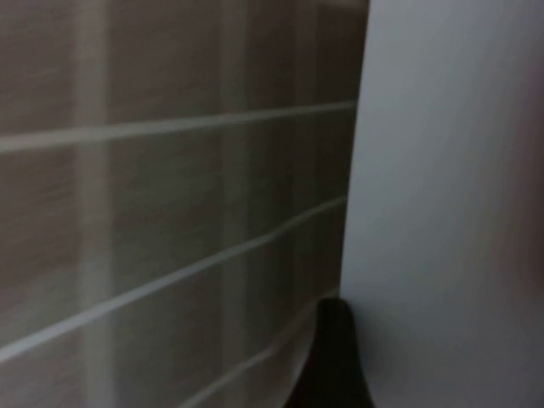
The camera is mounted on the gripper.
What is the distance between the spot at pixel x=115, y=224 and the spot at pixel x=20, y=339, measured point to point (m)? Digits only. 0.040
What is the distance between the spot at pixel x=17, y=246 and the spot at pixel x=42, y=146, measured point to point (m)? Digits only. 0.026
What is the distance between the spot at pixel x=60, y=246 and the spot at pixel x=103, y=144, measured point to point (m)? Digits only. 0.031
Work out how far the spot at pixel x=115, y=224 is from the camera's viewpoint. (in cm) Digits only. 15.1
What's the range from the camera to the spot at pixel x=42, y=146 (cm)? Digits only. 13.0
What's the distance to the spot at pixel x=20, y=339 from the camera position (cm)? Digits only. 12.8
